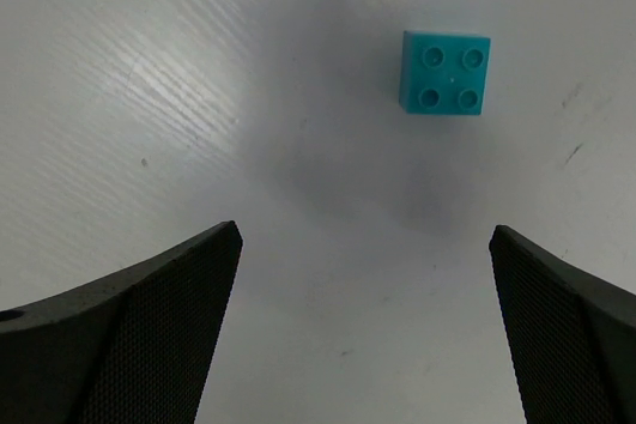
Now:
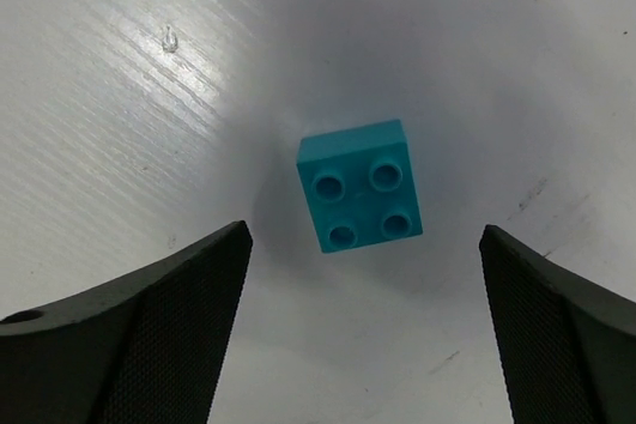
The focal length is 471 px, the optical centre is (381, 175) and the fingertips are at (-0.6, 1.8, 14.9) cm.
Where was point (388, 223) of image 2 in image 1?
[464, 95]
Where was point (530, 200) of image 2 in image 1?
[569, 100]
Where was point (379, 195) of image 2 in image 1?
[465, 71]
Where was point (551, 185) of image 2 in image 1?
[585, 89]
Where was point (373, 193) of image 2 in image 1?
[461, 69]
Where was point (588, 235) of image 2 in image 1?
[609, 132]
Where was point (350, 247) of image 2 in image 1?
[431, 110]
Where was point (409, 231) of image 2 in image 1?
[474, 108]
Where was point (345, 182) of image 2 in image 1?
[445, 56]
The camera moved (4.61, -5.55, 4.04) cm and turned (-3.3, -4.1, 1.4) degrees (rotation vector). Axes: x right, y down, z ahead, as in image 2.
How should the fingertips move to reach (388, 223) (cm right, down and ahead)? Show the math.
Match in image 1: (464, 95)
Lens distortion: small
Without the rotation = (464, 95) rotated by (3.3, 4.1, -1.4) degrees = (498, 63)
Parallax in y = 63 - 223 = -160 px
Pixels from centre = 63 - 175 = -112 px
Depth = (focal length * move down - pixels from centre * move ahead) / parallax = (471 * (-5.55) - (-112) * 4.04) / (-160) = (-2614.05 - (-452.48)) / (-160) = -2161.57 / (-160) = 13.5 cm
Right of the camera = (x - centre x) * depth / focal length = (388 - 381) * 13.5 / 471 = 0.2 cm
Down from the camera = (y - centre y) * depth / focal length = (223 - 175) * 13.5 / 471 = 1.4 cm
Offset = (right, down, depth) - fingertips = (0.2, 1.4, 13.5) - (-0.6, 1.8, 14.9) = (0.8, -0.4, -1.4) cm
If I closed now, would that point be between the fingertips? maybe
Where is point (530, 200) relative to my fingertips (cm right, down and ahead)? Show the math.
Match in image 1: (569, 100)
Lens distortion: small
Without the rotation = (569, 100) rotated by (3.3, 4.1, -1.4) degrees = (609, 64)
Parallax in y = 64 - 200 = -136 px
Pixels from centre = 64 - 175 = -111 px
Depth = (focal length * move down - pixels from centre * move ahead) / parallax = (471 * (-5.55) - (-111) * 4.04) / (-136) = (-2614.05 - (-448.44)) / (-136) = -2165.61 / (-136) = 15.9 cm
Right of the camera = (x - centre x) * depth / focal length = (530 - 381) * 15.9 / 471 = 5.0 cm
Down from the camera = (y - centre y) * depth / focal length = (200 - 175) * 15.9 / 471 = 0.8 cm
Offset = (right, down, depth) - fingertips = (5.0, 0.8, 15.9) - (-0.6, 1.8, 14.9) = (5.6, -1.0, 1.0) cm
If I closed now, would that point be between the fingertips? no
